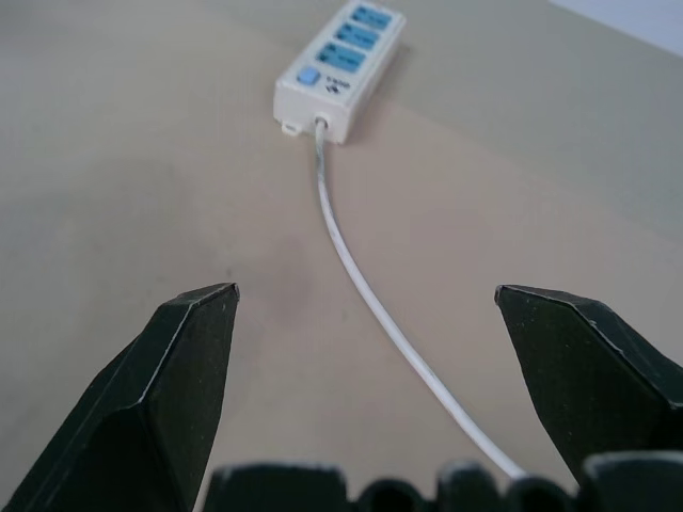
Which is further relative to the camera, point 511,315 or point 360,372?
point 360,372

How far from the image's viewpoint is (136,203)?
26.1cm

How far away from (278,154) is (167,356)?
26.2cm

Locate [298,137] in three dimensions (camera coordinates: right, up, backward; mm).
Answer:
(-29, 92, -325)

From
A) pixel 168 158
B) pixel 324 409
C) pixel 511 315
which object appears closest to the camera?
pixel 511 315

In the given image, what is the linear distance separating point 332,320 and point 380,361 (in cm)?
3.5

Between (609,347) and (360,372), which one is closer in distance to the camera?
(609,347)

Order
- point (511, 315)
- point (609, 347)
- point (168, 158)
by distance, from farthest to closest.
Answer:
point (168, 158), point (511, 315), point (609, 347)

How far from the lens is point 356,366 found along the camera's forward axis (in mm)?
227

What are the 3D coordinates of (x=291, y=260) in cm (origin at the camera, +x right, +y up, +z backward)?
(-2.7, -0.3, -25.8)

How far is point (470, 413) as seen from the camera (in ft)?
0.729

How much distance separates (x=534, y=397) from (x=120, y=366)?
79 mm

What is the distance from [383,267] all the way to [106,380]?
21.7 cm

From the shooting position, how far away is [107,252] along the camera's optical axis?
0.236 metres

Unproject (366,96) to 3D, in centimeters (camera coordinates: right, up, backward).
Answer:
(2.5, 13.0, -34.3)

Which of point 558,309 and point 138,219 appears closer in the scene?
point 558,309

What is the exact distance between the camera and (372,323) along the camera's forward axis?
0.244 metres

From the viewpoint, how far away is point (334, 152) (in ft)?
1.062

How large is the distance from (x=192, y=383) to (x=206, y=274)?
0.175 metres

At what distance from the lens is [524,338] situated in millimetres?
91

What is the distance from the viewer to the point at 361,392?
0.718ft

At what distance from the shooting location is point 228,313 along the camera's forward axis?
0.322 feet
